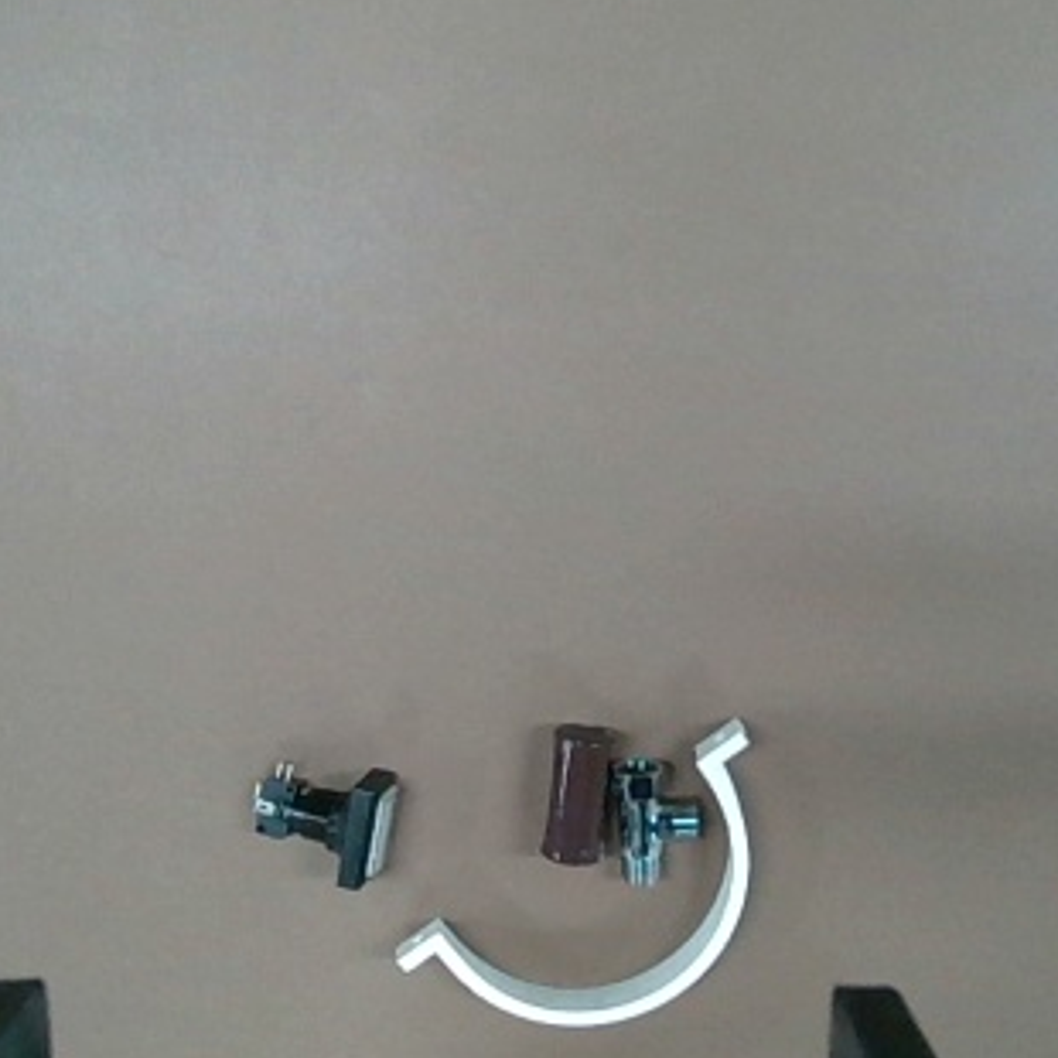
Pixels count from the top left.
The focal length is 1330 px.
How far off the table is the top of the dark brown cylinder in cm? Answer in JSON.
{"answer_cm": 2.6}
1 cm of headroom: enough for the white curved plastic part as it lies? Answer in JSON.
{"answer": false}
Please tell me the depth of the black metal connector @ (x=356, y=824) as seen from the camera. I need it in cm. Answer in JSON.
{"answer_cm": 61.5}
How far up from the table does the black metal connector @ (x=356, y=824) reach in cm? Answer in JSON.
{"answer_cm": 2.9}
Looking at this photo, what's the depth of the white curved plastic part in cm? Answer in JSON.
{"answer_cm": 63.4}
